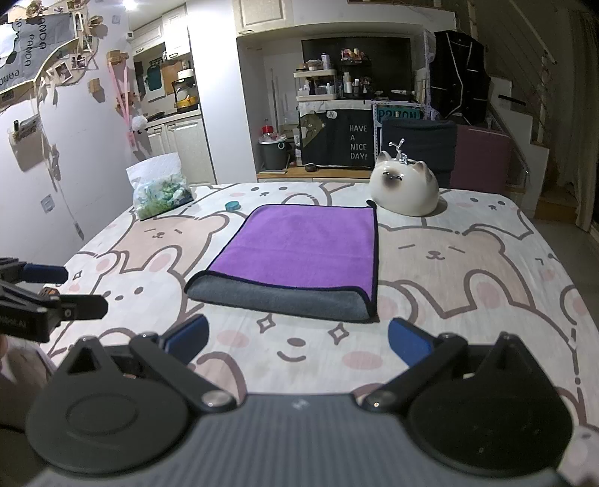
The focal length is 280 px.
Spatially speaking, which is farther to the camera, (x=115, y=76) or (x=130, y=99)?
(x=130, y=99)

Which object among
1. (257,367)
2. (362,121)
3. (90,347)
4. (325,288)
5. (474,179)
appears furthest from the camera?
(362,121)

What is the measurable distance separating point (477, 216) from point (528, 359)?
63.1 centimetres

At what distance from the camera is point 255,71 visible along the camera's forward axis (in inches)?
81.41

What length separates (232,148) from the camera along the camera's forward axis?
2.310 m

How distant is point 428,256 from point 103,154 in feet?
4.173

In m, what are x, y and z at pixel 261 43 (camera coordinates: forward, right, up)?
(2.036, -0.354, 1.970)

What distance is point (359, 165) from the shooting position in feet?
7.306

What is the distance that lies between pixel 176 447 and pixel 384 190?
2.060ft

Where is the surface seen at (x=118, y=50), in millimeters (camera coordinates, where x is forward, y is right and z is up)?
(808, -833, 941)

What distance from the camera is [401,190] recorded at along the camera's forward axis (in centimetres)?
56.9

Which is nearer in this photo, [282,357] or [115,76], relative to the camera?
[282,357]

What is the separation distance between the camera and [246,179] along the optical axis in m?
2.479

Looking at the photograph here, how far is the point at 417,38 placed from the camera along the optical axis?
5.159ft

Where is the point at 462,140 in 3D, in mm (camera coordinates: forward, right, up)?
(1570, 1125, 791)

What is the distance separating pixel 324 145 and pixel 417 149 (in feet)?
3.832

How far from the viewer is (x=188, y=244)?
585 millimetres

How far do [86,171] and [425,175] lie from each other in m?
1.222

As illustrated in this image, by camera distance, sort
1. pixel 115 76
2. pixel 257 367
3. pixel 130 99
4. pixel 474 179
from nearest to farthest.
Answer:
pixel 257 367, pixel 115 76, pixel 130 99, pixel 474 179

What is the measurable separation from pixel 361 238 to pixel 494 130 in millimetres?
1935

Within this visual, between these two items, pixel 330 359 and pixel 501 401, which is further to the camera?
pixel 330 359

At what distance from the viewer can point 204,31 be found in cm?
166.4

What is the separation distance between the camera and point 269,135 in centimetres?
232.5
